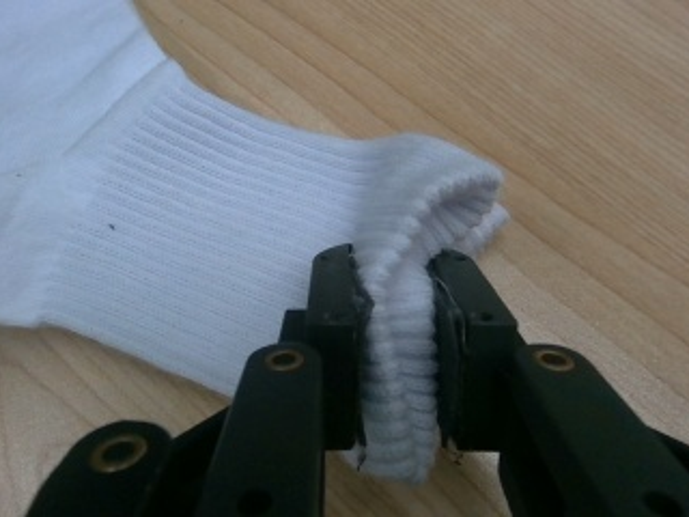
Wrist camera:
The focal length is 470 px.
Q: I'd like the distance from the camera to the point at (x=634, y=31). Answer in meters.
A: The depth is 0.144 m.
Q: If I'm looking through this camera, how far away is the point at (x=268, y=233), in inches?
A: The camera is 4.5 in from the point at (x=268, y=233).
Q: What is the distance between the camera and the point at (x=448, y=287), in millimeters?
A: The depth is 84 mm.
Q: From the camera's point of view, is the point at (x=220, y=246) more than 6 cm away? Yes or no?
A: yes
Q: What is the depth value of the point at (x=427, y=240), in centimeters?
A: Roughly 9.7 cm from the viewpoint.
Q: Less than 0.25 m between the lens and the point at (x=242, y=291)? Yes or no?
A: yes
